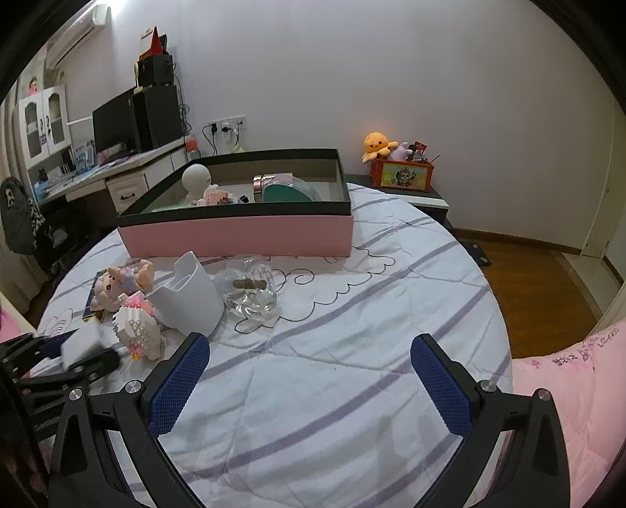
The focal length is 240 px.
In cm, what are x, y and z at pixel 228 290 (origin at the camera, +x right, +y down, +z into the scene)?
(-6.8, 1.9, 19.9)

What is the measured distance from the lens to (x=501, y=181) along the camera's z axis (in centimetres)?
117.5

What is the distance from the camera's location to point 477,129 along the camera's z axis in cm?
100.8

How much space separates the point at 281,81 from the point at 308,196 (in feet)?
3.91

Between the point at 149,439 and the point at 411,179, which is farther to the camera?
the point at 411,179

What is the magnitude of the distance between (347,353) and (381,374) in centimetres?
2.7

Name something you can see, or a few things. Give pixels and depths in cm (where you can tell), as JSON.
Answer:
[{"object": "pink blanket", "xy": [567, 374]}, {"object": "clear glass jar", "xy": [250, 289]}, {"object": "toy box", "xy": [402, 176], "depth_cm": 109.9}]

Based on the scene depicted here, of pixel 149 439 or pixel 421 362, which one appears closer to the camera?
pixel 149 439

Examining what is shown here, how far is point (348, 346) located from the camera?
153 millimetres

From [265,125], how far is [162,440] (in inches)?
55.47

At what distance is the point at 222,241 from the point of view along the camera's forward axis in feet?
0.75

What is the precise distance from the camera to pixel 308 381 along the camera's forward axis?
0.14 meters

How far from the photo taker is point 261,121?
3.788ft

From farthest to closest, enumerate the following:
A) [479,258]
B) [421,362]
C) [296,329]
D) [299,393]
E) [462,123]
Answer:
[479,258]
[462,123]
[296,329]
[299,393]
[421,362]

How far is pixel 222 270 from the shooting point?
8.74 inches

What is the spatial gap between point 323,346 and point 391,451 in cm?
8.3

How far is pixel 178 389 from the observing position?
0.07 m

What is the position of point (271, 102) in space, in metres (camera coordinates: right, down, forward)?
(-0.198, -0.903, 1.079)
